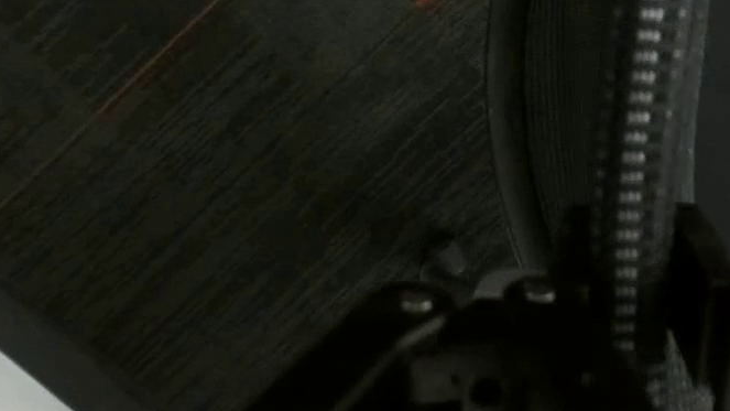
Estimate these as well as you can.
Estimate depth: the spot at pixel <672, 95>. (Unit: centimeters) approx. 13 cm
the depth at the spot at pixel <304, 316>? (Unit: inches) approx. 45 in
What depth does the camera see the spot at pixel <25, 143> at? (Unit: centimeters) approx. 108 cm
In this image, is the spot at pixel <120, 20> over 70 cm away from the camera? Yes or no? yes
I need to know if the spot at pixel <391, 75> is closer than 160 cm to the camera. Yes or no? yes
